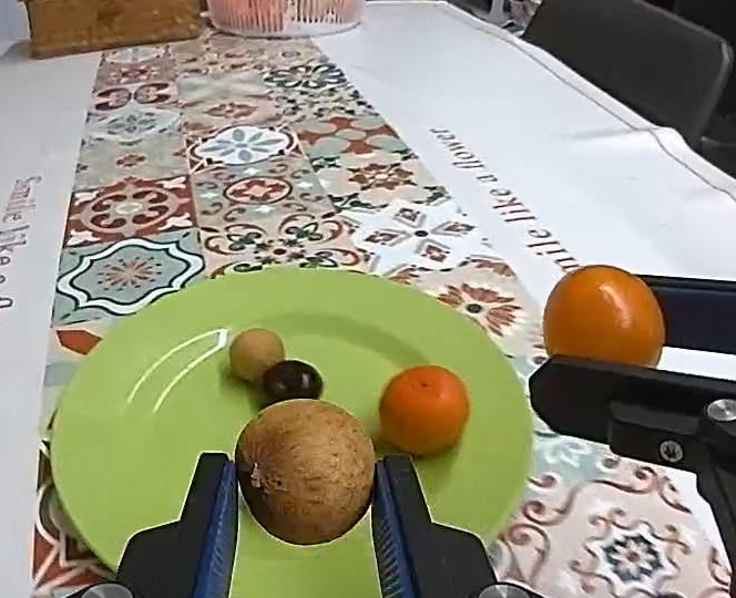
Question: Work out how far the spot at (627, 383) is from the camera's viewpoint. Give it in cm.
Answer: ~12.9 cm

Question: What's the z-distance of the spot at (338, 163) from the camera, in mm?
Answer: ~562 mm

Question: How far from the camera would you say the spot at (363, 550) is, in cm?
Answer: ~25.5 cm

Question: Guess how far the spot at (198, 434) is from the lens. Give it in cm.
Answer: ~30.8 cm

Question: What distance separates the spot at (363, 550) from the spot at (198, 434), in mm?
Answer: ~100 mm

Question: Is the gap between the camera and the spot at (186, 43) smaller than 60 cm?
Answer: Nope

